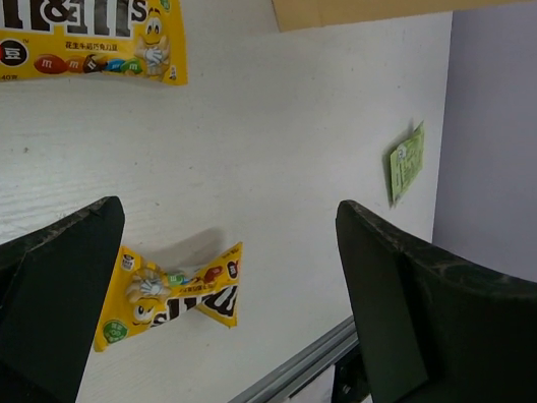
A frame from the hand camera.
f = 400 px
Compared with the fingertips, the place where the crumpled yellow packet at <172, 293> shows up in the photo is lower.
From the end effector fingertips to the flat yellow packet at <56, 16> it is 5.0 inches.
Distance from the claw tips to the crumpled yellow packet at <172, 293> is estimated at 5.1 inches.
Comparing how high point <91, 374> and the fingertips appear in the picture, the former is lower.
